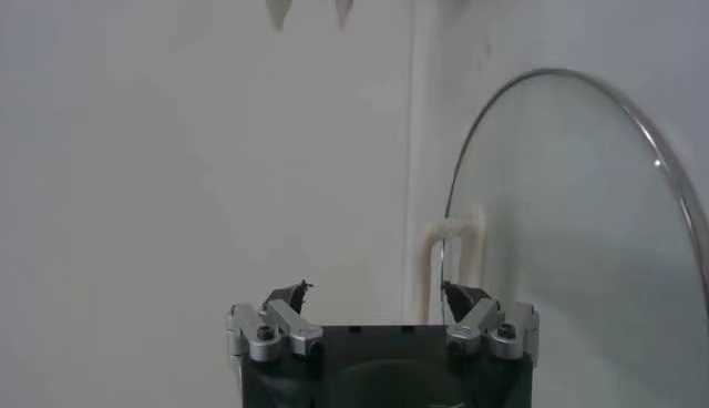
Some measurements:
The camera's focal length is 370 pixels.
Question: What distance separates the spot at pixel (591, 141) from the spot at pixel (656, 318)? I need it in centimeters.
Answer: 9.0 centimeters

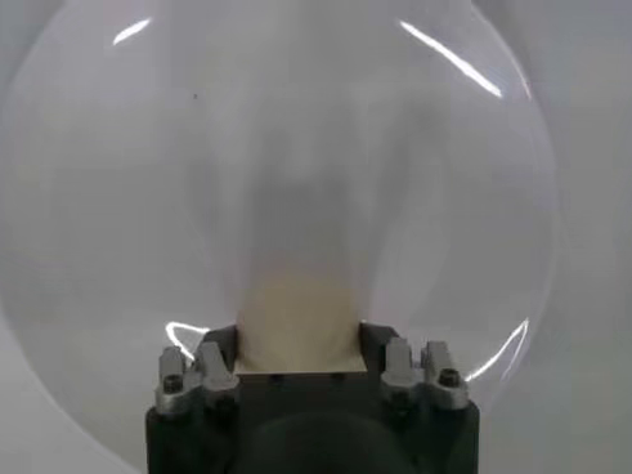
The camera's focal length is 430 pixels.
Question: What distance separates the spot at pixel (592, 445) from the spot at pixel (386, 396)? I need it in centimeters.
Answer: 20.9 centimeters

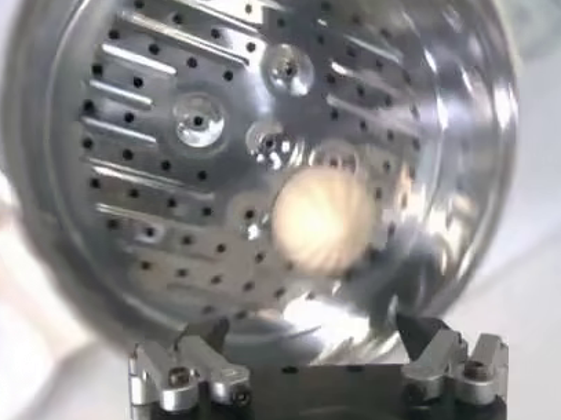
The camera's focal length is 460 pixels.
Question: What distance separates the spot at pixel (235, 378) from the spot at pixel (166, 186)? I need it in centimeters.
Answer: 18.4 centimeters

